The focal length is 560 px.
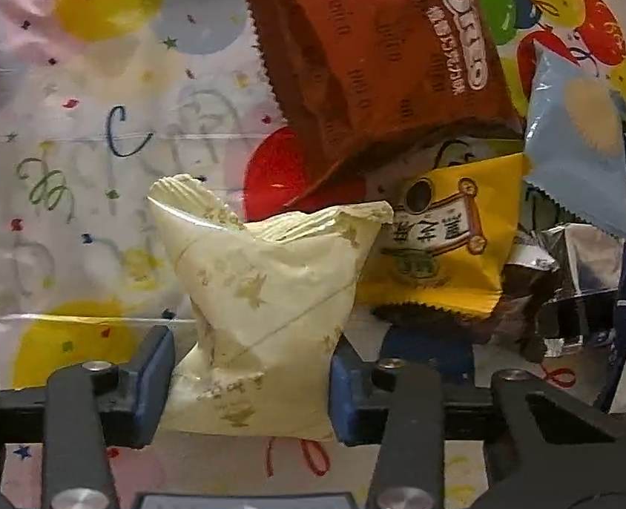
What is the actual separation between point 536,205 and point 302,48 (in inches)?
4.26

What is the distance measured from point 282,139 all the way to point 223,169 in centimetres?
2.4

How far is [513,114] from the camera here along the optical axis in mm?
187

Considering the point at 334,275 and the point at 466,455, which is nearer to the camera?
the point at 334,275

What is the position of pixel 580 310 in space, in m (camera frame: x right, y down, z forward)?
(0.098, 0.022, 0.187)

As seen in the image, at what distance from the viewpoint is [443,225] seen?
0.515 ft

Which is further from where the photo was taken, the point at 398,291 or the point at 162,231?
the point at 398,291

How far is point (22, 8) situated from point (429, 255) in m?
0.170

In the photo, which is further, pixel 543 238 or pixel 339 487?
pixel 543 238

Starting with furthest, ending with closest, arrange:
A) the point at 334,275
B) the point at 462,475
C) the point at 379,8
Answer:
the point at 462,475 > the point at 379,8 > the point at 334,275

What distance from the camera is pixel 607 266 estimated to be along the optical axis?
19.1 cm

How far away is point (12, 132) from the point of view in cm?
16.5

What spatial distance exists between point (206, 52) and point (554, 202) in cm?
14.0

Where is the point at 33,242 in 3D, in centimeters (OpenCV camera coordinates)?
(-8.8, -0.3, 16.1)

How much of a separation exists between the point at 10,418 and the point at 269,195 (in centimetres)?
11.7

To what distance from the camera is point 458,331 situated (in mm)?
181

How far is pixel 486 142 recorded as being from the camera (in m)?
0.211

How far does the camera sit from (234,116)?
187 millimetres

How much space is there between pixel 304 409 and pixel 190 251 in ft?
0.153

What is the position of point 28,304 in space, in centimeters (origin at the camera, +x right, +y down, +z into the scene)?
(-8.7, 1.7, 15.6)

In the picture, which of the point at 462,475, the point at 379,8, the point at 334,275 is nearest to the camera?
the point at 334,275

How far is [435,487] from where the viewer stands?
0.226 feet

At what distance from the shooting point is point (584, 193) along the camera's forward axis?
19.8 cm
